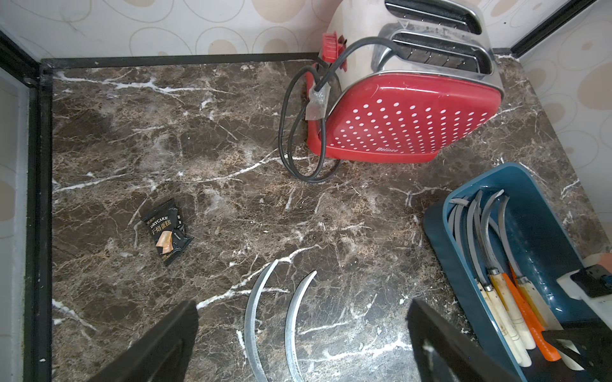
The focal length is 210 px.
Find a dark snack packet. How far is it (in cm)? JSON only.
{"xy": [162, 220], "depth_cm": 31.5}
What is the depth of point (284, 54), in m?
0.47
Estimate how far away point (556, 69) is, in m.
0.62
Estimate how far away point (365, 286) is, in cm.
37.5
